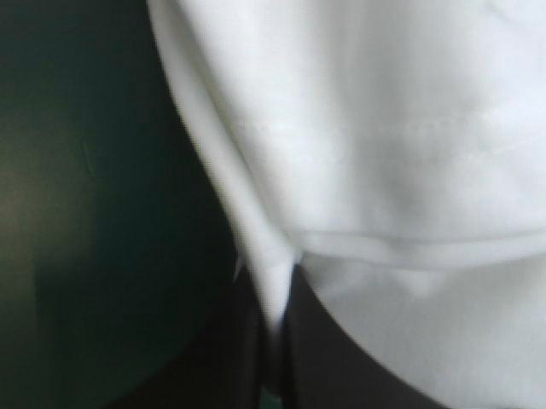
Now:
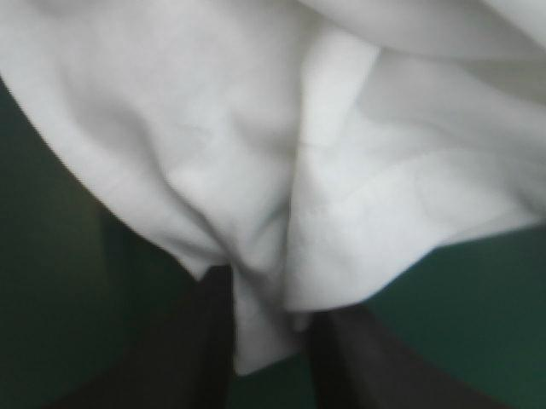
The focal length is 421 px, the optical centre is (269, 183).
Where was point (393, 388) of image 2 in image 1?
on the gripper
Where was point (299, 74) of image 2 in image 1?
out of view
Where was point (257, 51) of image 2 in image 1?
out of view
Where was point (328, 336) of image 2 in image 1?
on the gripper
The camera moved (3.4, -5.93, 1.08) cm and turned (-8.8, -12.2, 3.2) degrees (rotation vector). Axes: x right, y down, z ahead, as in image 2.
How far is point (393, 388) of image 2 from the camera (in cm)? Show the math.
Same point in image 1: it moves with the camera, so can't triangulate
Depth ≈ 6.3 cm
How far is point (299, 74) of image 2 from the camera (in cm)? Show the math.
Same point in image 1: out of view, so can't triangulate
Depth ≈ 10.0 cm
